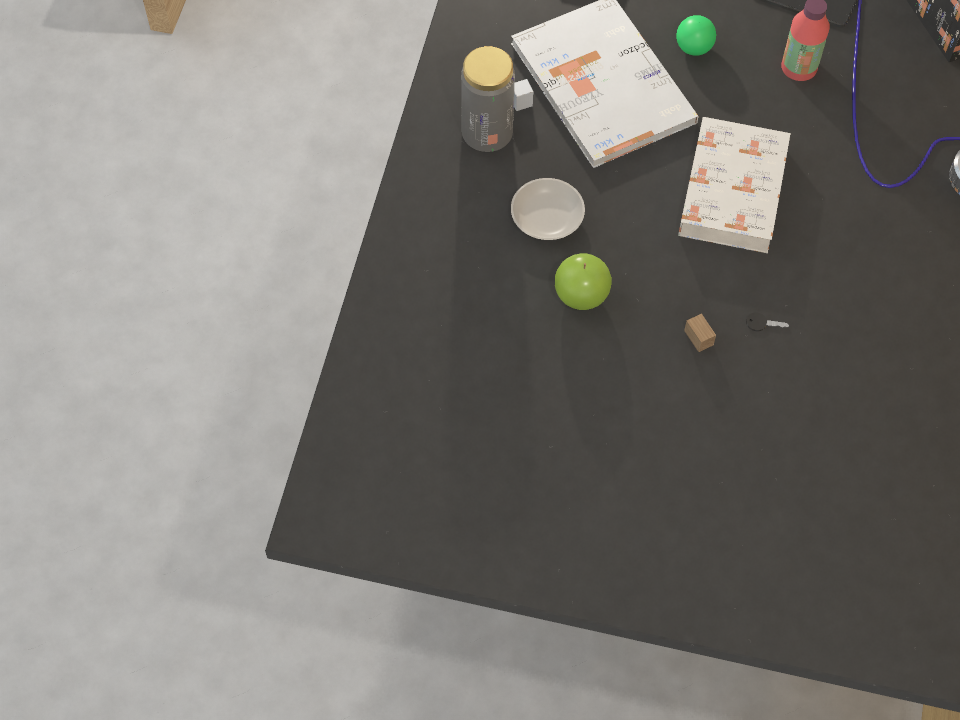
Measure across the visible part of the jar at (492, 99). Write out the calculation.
True size ≈ 7.0 cm
Endpoints: (461, 99), (513, 99)
Size in pixels = 513 − 461 = 52 px
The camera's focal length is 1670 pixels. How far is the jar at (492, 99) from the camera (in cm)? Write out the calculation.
Depth = focal length × true size ÷ size in pixels = 1670 × 7.0 ÷ 52 = 224.8 cm
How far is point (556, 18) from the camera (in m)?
2.424
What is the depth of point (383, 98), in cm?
327.5
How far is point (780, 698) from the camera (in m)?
2.707
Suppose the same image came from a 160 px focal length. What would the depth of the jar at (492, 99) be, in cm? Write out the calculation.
Depth = focal length × true size ÷ size in pixels = 160 × 7.0 ÷ 52 = 21.5 cm
